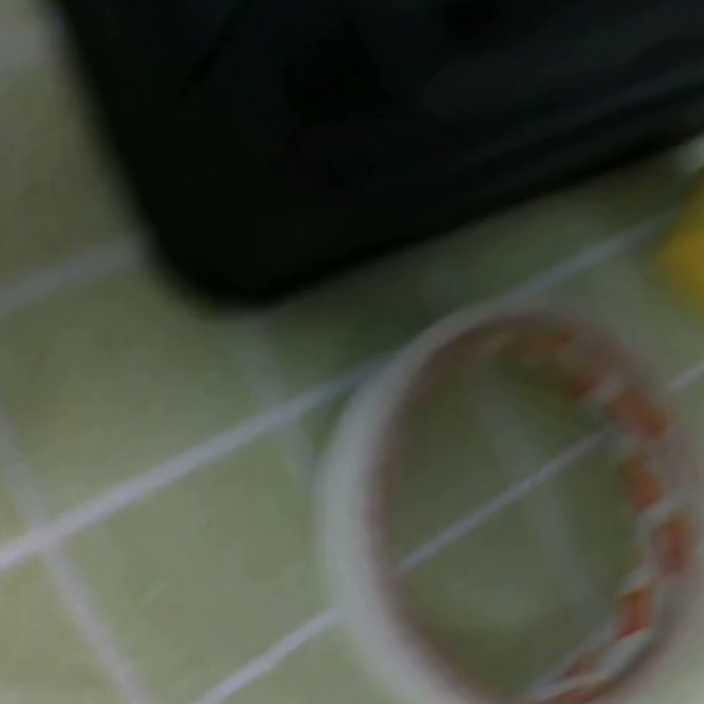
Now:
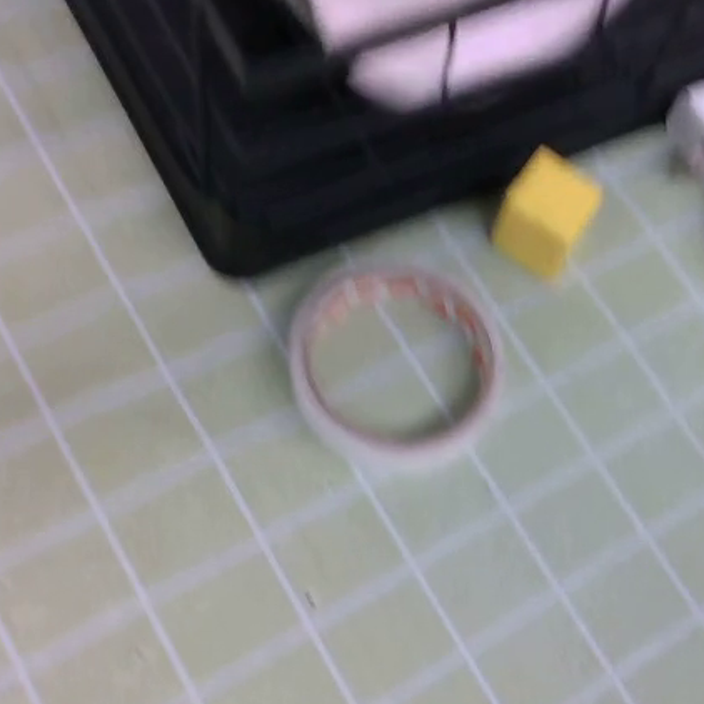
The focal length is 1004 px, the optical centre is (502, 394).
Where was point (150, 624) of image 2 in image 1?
out of view
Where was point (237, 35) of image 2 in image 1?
out of view
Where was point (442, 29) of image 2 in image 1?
out of view
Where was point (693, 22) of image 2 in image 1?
out of view
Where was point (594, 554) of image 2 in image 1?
out of view
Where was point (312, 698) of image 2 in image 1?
out of view
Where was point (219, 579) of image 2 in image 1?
out of view
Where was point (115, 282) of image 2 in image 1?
out of view
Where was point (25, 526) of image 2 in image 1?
out of view
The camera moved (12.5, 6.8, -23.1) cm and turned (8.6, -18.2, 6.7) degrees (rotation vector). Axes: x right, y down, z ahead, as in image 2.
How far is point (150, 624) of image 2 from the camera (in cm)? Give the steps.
In image 1: out of view, so can't triangulate
Estimated depth ≈ 38.8 cm
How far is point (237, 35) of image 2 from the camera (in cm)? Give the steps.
In image 1: out of view, so can't triangulate
Estimated depth ≈ 48.3 cm
